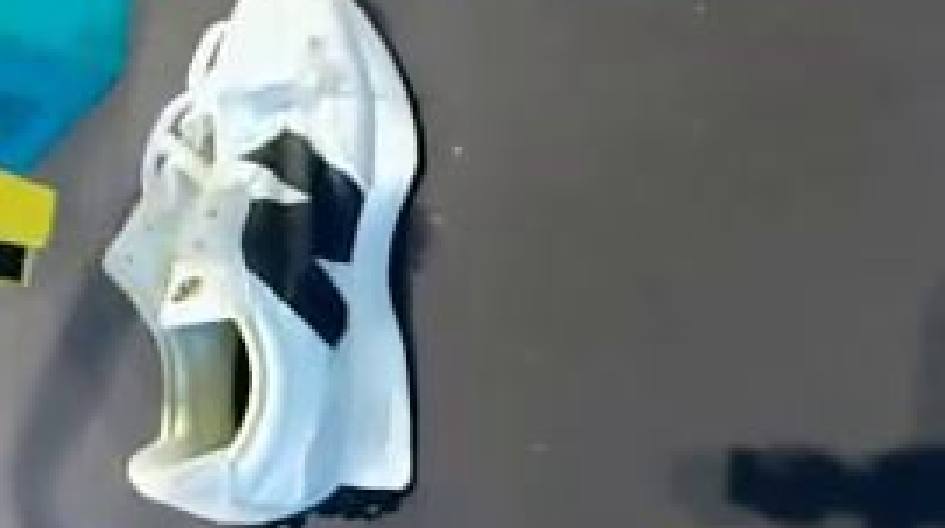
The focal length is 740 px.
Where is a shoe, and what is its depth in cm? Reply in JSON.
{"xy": [253, 250], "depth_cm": 30.9}
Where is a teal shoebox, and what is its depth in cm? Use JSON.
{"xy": [26, 22], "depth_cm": 52.0}
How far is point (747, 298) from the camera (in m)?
0.25
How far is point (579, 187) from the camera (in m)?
0.30
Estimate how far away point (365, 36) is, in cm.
36.7
